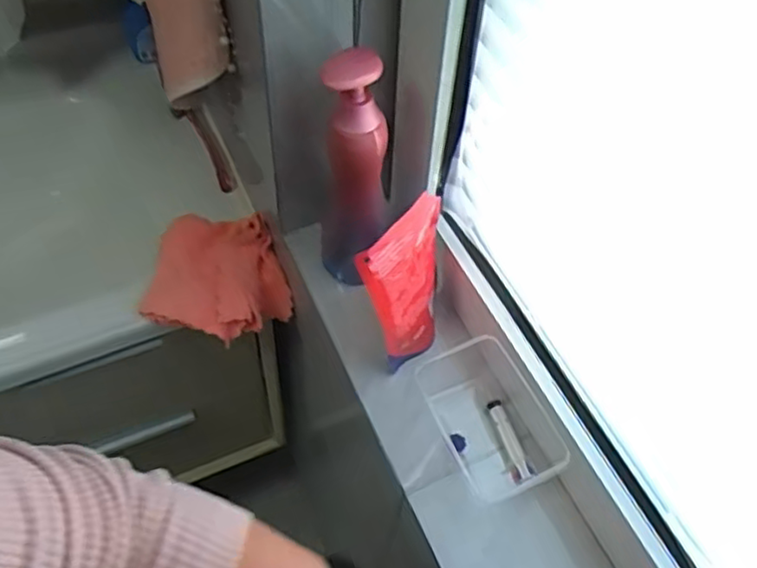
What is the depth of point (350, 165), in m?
0.561
